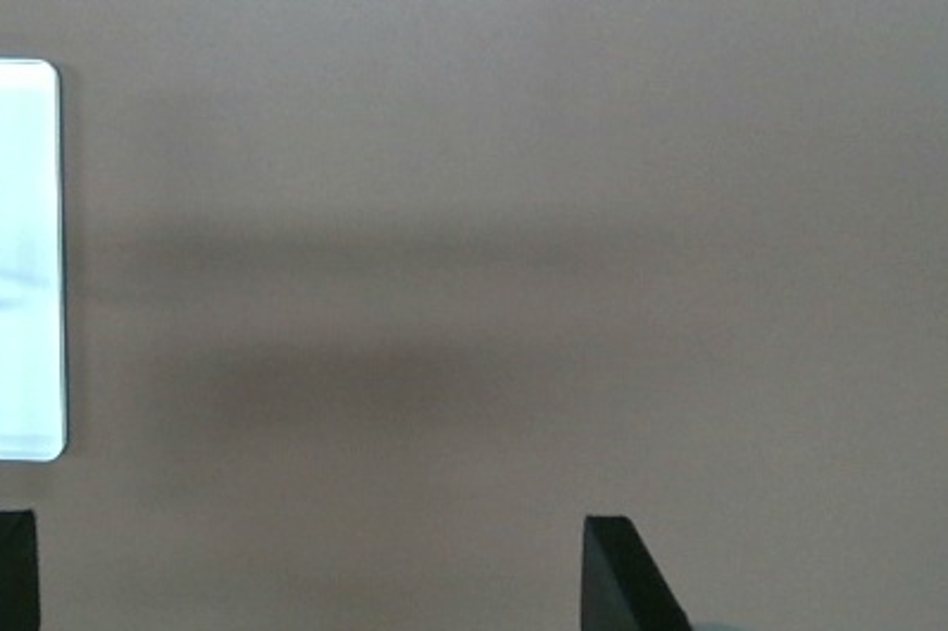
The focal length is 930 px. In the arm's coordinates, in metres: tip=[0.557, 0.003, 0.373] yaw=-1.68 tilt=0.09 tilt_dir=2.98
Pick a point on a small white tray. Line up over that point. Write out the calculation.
Small white tray: at (1, 101)
Where the gripper would land: (356, 178)
Offset right in the picture ≈ -0.202 m
Offset up in the picture ≈ 0.050 m
Picture right, in the arm's axes = (cos(yaw), sin(yaw)) = (cos(-1.68), sin(-1.68)) = (-0.109, -0.994)
Picture up, in the arm's axes = (-sin(yaw), cos(yaw)) = (0.994, -0.109)
Move = offset right · picture right + offset up · picture up = -0.202 · (-0.109, -0.994) + 0.050 · (0.994, -0.109) = (0.072, 0.195) m
Target = tip + move = (0.557, 0.003) + (0.072, 0.195) = (0.629, 0.198) m
Distance to move = √(0.072² + 0.195²) = 0.208 m
Lined up before moving (within 0.02 m)? 0.208 ≥ 0.02, so no
